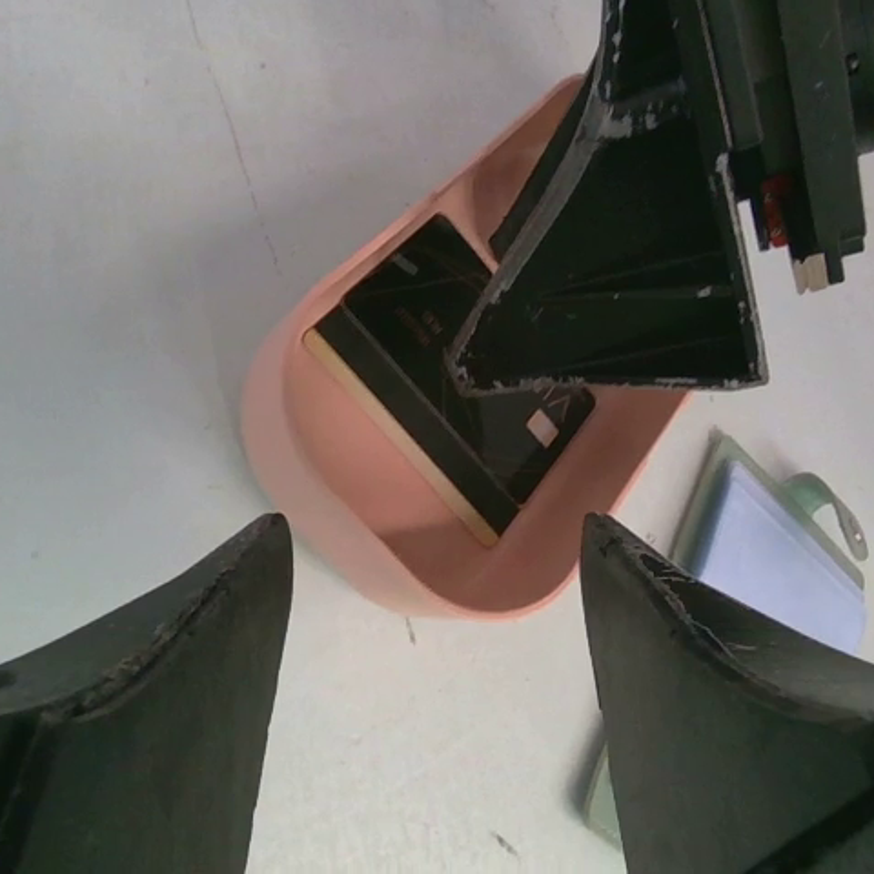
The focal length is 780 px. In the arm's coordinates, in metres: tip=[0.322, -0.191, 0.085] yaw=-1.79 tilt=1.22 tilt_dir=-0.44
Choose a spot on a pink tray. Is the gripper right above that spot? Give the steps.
Pink tray: pixel (312, 474)
Spot straight below the gripper: (352, 555)
Gap right in the image ≈ -0.011 m
Gap up in the image ≈ 0.018 m
Image right, in the arm's axes = (cos(yaw), sin(yaw)) = (cos(-1.79), sin(-1.79)) = (-0.217, -0.976)
Image up, in the arm's axes = (-sin(yaw), cos(yaw)) = (0.976, -0.217)
Move = gap right × image right + gap up × image up = -0.011 × (-0.217, -0.976) + 0.018 × (0.976, -0.217) = (0.020, 0.007) m
Target = tip + move = (0.322, -0.191) + (0.020, 0.007) = (0.342, -0.184) m
Distance to move = √(0.020² + 0.007²) = 0.021 m
Lined up (within 0.02 m)? 0.021 ≥ 0.02, so no
